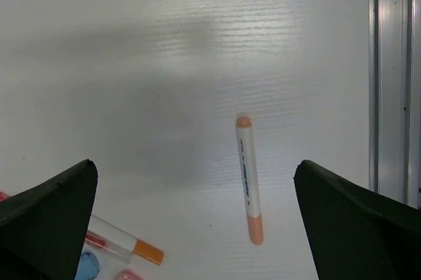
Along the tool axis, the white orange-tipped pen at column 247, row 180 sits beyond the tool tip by 7.4 cm.
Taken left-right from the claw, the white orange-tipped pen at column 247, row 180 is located 4.5 cm right.
